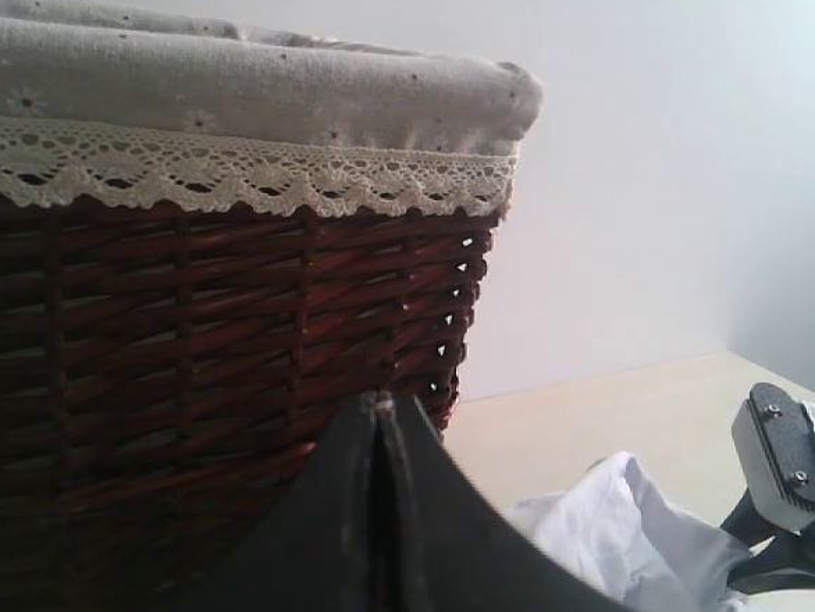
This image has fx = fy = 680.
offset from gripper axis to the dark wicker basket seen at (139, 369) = Left by 8 cm / down by 4 cm
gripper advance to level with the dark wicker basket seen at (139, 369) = 11 cm
